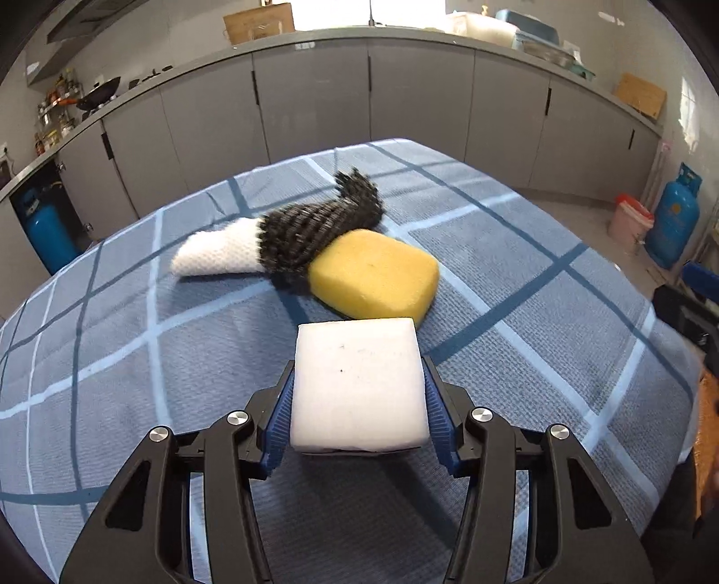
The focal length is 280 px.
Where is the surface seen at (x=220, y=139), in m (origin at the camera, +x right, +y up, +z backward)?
(-0.561, 0.640, -0.919)

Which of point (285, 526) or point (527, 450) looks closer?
point (527, 450)

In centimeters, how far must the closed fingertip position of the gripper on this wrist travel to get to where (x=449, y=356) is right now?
5.6

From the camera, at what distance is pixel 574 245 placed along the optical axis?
8.35 inches

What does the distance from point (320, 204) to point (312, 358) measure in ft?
0.357

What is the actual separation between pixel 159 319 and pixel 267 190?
18.3 centimetres

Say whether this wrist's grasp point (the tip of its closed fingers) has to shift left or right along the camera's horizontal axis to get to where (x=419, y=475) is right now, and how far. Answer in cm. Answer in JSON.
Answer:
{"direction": "right", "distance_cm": 2.9}

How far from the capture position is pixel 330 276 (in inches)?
6.13

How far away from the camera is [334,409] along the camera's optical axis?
9.7 cm

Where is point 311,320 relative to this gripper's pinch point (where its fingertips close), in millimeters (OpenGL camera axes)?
(-28, 19, -40)

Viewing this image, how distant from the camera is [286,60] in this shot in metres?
0.716

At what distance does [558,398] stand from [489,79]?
1213mm

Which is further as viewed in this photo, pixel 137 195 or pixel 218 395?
pixel 137 195

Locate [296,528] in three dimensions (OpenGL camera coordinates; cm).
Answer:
(-2.6, -10.4, -8.8)

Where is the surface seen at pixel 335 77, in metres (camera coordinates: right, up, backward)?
(-0.075, 0.798, -0.792)

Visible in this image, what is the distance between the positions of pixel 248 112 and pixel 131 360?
107.1cm

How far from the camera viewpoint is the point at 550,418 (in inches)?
4.50

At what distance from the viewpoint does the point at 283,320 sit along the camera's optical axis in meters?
0.170

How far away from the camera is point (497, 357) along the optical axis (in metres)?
0.145

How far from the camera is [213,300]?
0.590 ft

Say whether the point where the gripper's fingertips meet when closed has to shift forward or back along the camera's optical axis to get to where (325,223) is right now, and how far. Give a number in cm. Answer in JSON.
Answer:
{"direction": "forward", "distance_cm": 4.1}

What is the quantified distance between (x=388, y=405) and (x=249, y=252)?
145mm

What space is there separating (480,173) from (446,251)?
7.56 inches

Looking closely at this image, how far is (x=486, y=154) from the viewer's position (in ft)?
3.437

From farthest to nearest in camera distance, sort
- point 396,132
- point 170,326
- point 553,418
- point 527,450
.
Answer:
point 396,132, point 170,326, point 553,418, point 527,450

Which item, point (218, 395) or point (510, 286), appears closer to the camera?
point (218, 395)

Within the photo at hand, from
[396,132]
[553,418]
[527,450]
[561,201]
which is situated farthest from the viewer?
[561,201]
